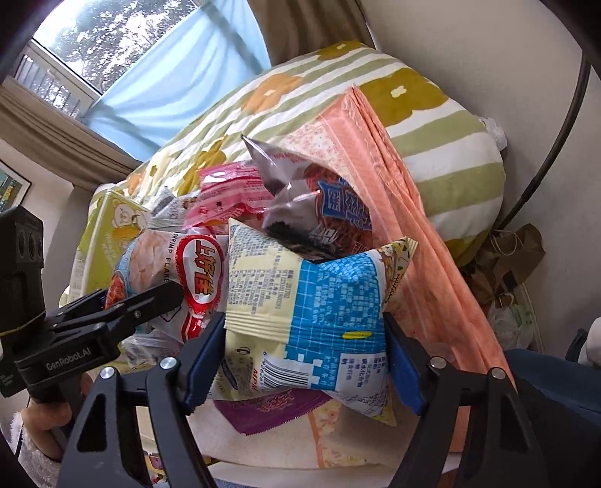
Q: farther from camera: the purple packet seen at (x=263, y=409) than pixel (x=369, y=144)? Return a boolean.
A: False
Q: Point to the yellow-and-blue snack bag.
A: (x=308, y=319)
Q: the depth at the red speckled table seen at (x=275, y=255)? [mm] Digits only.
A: Not in this picture
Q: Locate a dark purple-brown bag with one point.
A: (x=312, y=210)
